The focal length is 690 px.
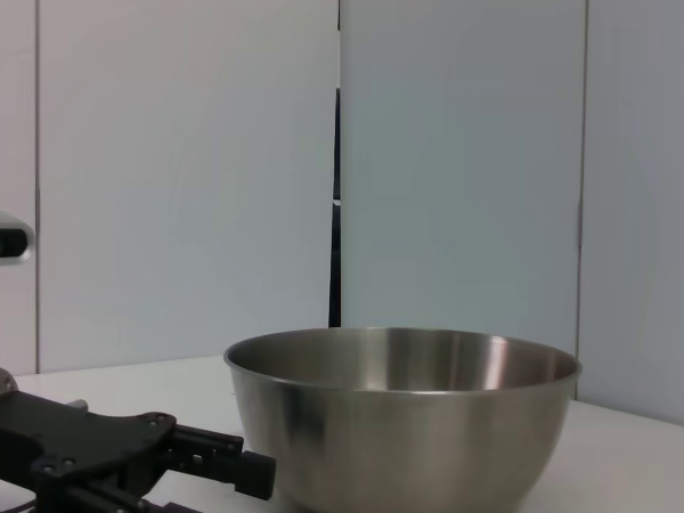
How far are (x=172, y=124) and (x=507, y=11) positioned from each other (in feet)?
1.39

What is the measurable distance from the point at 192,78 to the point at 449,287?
42.3 centimetres

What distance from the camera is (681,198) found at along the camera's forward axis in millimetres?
631

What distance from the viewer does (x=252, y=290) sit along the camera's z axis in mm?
968

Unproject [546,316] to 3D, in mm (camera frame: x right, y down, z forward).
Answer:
(223, 65, 755)

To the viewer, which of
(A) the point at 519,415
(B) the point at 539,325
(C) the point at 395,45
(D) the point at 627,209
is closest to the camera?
(A) the point at 519,415

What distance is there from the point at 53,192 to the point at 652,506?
676mm

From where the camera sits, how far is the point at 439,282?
885 millimetres

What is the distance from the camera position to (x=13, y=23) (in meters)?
0.76

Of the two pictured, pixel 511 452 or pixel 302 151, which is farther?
pixel 302 151

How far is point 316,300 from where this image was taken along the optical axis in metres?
1.04

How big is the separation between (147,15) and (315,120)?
10.67 inches

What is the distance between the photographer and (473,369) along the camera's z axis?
1.620 ft

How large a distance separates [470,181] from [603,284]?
0.21m

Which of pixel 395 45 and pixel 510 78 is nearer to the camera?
pixel 510 78

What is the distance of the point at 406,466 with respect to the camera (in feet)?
1.14

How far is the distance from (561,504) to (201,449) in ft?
0.79

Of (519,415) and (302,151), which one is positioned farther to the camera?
(302,151)

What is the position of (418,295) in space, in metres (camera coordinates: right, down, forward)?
(0.103, 0.053, 0.919)

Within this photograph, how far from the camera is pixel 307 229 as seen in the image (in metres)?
1.02

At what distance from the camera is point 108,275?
2.763 feet

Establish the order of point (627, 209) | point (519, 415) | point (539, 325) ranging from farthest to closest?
point (539, 325)
point (627, 209)
point (519, 415)

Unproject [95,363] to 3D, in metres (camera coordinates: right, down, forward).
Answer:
(-0.298, 0.129, 0.838)
